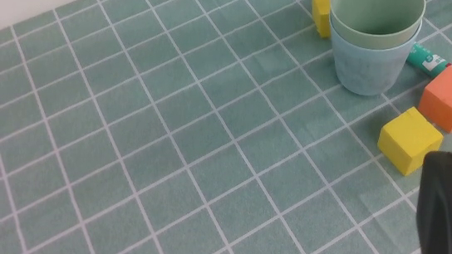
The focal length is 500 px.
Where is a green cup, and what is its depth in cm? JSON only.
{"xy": [377, 4], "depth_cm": 46.2}
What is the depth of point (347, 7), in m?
0.458
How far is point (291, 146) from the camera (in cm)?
45.5
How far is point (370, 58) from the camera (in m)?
0.420
